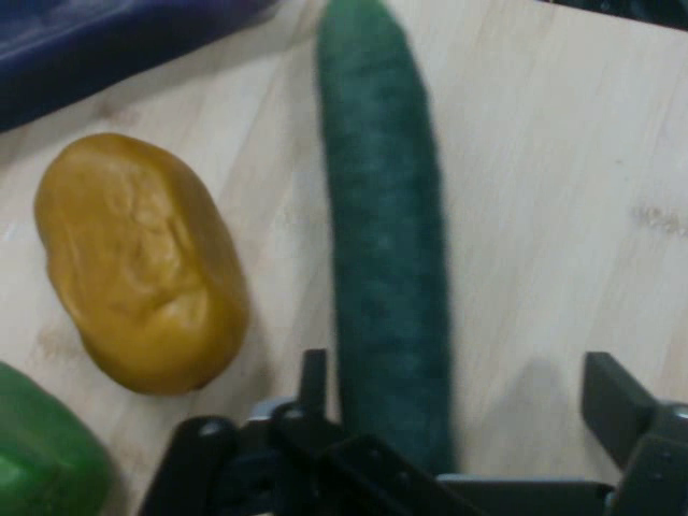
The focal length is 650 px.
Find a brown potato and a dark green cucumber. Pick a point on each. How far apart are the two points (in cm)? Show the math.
Brown potato: at (140, 264), depth ~ 19.0 cm
Dark green cucumber: at (382, 214), depth ~ 20.0 cm
Difference across the image ~ 7.3 cm
Depth difference = 20.0 - 19.0 = 1.0 cm
Distance = sqrt(difference across the image**2 + depth difference**2) = sqrt(7.3**2 + 1.0**2) = 7.4 cm
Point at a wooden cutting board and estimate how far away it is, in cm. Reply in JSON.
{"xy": [558, 195], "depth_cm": 22.6}
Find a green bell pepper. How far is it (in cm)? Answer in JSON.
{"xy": [38, 458], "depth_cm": 19.5}
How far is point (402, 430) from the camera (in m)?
0.185
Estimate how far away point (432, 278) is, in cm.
20.2
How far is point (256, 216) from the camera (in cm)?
24.9
